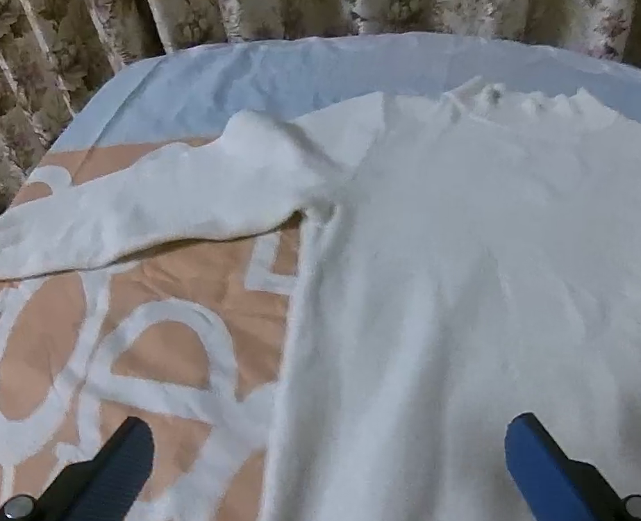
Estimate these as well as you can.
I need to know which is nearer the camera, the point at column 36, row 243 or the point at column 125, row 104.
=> The point at column 36, row 243.
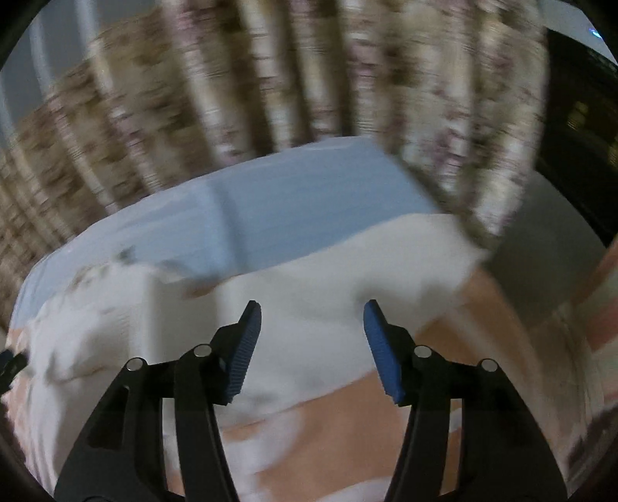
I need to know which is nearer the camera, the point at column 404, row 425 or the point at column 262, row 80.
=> The point at column 404, row 425.
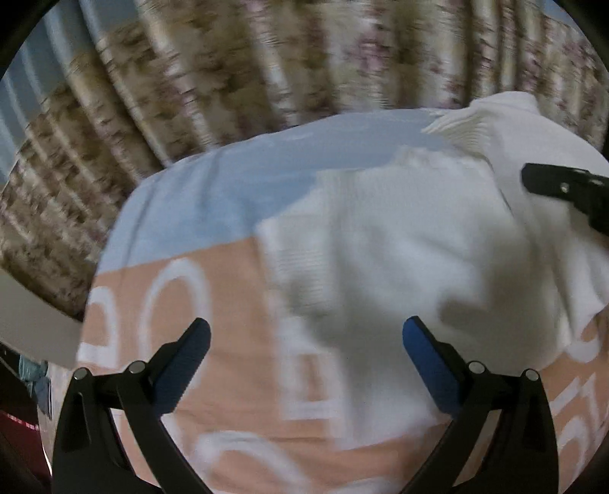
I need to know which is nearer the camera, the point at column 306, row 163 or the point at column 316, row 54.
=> The point at column 306, row 163.
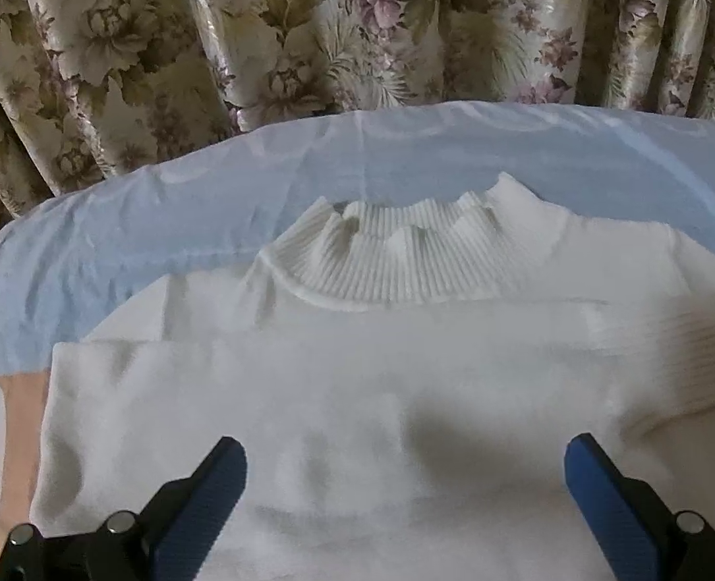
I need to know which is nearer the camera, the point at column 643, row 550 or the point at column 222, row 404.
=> The point at column 643, row 550.
